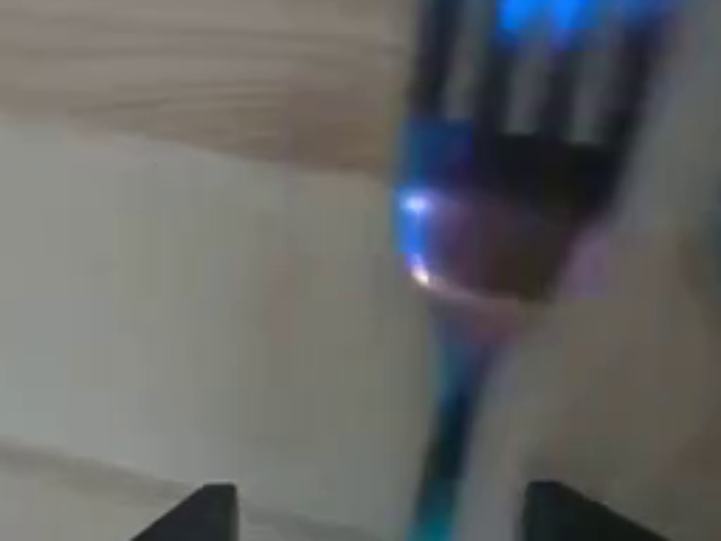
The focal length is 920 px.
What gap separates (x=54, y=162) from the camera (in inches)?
4.36

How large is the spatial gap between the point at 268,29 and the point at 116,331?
0.135 ft

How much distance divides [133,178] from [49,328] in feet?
0.076

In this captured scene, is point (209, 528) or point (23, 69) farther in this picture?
point (23, 69)

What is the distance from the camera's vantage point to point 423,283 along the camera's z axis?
0.106 metres

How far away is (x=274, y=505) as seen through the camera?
0.375ft

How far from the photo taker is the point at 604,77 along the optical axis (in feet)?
0.322

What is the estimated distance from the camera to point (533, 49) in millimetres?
99

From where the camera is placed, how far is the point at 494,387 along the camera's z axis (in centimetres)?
10.6

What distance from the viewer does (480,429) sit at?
0.108 m

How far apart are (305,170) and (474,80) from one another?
0.069 feet

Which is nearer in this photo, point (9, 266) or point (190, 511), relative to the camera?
point (190, 511)

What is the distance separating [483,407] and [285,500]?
0.028m

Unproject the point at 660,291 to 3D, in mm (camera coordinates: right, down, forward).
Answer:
(32, 3, 101)

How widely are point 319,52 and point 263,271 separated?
26 mm

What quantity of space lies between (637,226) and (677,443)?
25 mm

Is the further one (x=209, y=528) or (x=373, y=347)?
(x=373, y=347)

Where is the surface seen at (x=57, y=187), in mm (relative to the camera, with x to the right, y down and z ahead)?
(-37, -10, 111)

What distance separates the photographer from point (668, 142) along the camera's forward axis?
98 millimetres

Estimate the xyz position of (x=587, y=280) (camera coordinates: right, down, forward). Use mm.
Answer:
(25, 1, 102)

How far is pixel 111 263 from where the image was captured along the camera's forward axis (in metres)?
0.112
